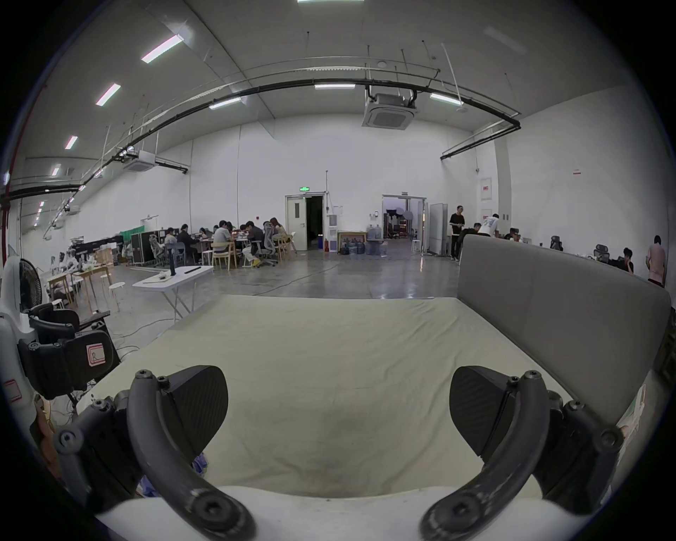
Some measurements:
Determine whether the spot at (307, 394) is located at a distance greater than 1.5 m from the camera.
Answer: no
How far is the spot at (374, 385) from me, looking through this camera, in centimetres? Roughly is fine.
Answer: 65 cm
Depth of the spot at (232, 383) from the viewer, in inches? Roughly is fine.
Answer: 24 in
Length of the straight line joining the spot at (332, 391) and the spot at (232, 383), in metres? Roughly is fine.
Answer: 0.39 m
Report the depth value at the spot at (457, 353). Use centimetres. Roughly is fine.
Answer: 77 cm
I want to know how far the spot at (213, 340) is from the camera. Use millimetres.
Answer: 880 mm
